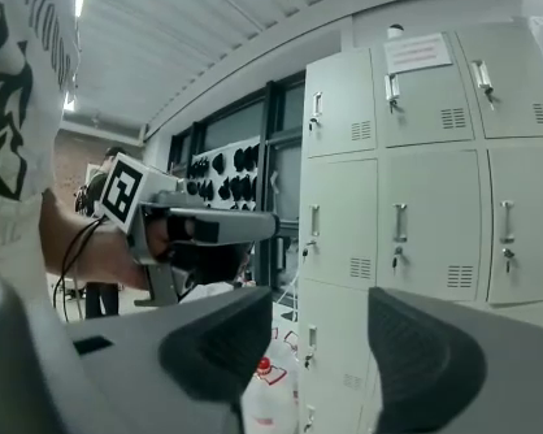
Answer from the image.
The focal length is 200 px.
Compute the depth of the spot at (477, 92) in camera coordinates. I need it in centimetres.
The spot at (477, 92) sits about 28.4 cm away.
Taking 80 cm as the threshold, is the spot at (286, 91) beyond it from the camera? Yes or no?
Yes
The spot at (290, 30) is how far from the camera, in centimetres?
I'd say 123.5 cm.
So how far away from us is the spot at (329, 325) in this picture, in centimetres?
About 65.1 cm from the camera.
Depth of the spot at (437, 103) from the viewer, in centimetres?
About 37.5 cm from the camera.
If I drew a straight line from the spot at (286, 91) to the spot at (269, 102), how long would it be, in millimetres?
I get 247 mm.
